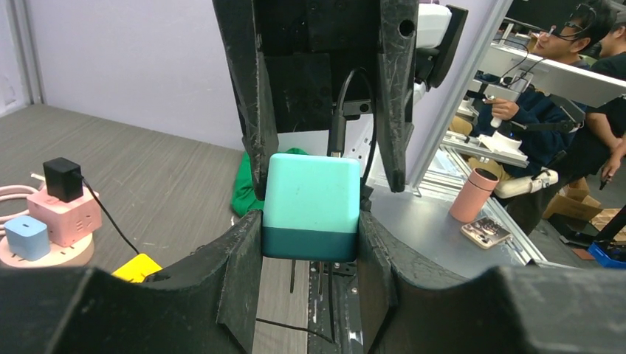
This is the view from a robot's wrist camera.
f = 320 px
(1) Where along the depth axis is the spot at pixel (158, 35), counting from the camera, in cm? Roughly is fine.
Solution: Approximately 72 cm.
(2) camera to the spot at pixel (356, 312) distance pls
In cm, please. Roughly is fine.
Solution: Approximately 50 cm.
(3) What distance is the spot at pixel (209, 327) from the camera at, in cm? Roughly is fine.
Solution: Approximately 7 cm.
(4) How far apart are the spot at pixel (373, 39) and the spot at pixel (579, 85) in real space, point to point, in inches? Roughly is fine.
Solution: Approximately 50 in.
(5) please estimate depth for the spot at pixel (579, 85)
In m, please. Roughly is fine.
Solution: Approximately 1.06 m.
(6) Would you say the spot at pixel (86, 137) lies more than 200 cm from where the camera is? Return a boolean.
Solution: False
